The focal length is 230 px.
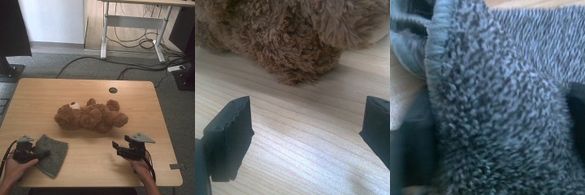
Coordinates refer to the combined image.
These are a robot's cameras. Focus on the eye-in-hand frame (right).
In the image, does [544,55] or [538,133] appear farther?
[544,55]

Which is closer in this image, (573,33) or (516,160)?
(516,160)

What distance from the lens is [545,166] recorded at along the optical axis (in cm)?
8.1

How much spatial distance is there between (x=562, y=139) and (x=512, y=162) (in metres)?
0.02

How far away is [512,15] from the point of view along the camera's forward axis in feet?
0.42

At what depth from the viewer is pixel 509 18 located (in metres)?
0.12

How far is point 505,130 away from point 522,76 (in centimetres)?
1.9

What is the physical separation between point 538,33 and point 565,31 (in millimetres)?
17

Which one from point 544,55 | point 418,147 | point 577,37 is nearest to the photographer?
point 418,147

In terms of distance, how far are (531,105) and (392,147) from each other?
0.149 feet

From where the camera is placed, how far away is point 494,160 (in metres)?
0.08

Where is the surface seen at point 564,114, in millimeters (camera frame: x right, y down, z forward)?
(29, 7, 87)

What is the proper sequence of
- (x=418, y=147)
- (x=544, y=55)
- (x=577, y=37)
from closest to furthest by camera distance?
(x=418, y=147)
(x=544, y=55)
(x=577, y=37)

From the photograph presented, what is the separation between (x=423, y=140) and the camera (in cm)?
7.4

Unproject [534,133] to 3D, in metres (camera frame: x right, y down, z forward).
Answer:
(0.016, 0.013, 0.079)

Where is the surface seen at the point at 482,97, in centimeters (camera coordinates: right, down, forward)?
(-0.2, 0.0, 7.6)

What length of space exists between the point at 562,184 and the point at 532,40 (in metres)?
0.07

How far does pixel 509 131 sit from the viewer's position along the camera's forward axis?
3.07 inches

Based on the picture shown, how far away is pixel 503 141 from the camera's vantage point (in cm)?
7.8

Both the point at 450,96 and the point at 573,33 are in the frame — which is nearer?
the point at 450,96

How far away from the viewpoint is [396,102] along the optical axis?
0.11 metres

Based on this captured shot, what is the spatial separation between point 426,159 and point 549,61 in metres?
0.07

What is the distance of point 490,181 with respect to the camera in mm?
80
